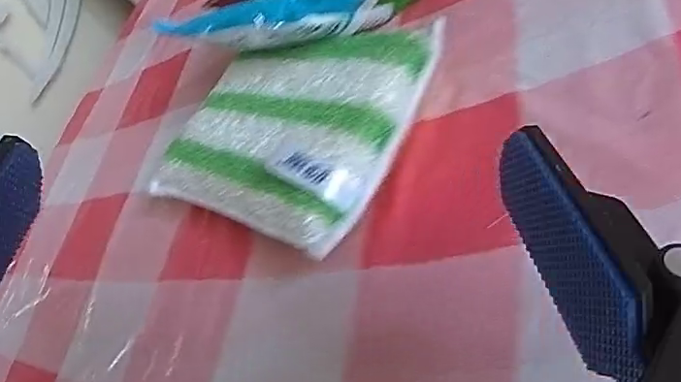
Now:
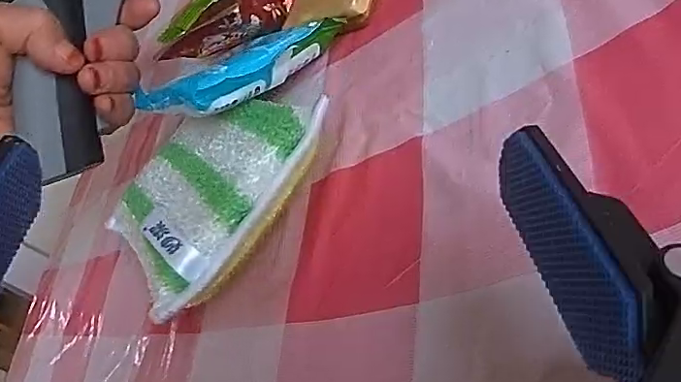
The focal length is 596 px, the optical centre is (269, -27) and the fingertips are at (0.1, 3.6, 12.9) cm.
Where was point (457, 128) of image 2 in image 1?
[557, 85]
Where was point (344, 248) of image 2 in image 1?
[434, 192]
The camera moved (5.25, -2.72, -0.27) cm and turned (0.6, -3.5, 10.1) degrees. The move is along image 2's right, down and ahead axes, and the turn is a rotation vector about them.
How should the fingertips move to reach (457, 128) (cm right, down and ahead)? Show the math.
Same point in image 1: (557, 85)
Lens distortion: too large to triangulate
Depth ≈ 17.3 cm
Right of the camera ≈ 5.8 cm
Down from the camera ≈ 4.8 cm
From the fingertips = (right, down, depth) - fingertips = (5.8, 4.8, 17.3) - (0.1, 3.6, 12.9) = (5.7, 1.2, 4.4) cm
Would the fingertips close on that exact spot? no
